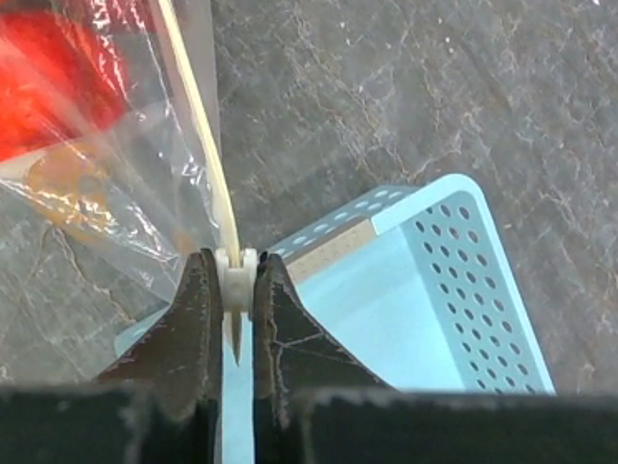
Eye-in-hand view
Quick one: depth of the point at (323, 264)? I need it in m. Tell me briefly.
From the viewpoint of this photo, the point at (323, 264) is 0.312 meters away.
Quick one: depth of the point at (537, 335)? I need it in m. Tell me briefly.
From the viewpoint of this photo, the point at (537, 335) is 0.491 meters away.
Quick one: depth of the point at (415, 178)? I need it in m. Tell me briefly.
From the viewpoint of this photo, the point at (415, 178) is 0.428 meters away.
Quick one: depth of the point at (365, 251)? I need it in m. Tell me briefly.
From the viewpoint of this photo, the point at (365, 251) is 0.416 meters away.
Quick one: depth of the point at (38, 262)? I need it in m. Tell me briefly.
From the viewpoint of this photo, the point at (38, 262) is 0.335 meters away.
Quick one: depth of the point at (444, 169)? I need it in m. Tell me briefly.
From the viewpoint of this photo, the point at (444, 169) is 0.437 meters away.
